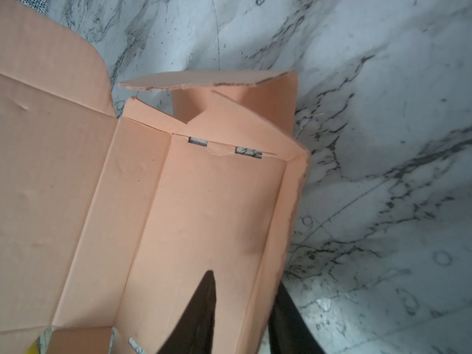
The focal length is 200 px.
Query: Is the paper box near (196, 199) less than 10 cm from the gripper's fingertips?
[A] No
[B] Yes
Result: [B]
